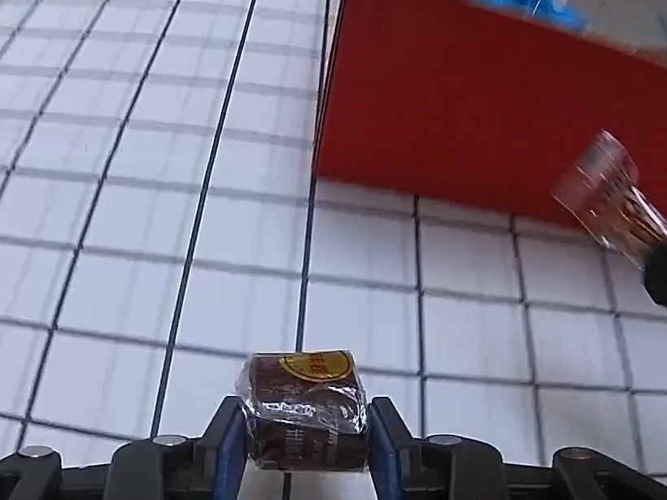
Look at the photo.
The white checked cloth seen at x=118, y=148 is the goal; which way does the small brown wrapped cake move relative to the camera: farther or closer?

Farther.

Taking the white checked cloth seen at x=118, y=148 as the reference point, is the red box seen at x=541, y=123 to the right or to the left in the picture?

Right.

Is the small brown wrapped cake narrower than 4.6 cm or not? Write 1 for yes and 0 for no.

1

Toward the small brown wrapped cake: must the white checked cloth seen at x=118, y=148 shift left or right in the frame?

Right.

